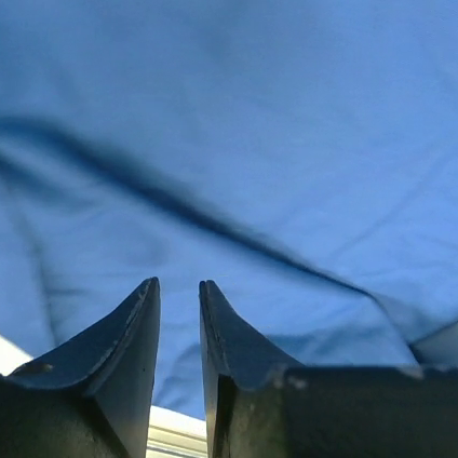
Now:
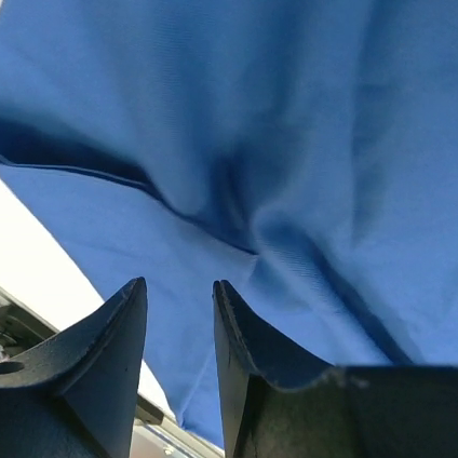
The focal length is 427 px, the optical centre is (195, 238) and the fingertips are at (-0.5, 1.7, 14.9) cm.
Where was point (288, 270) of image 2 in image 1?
[57, 170]
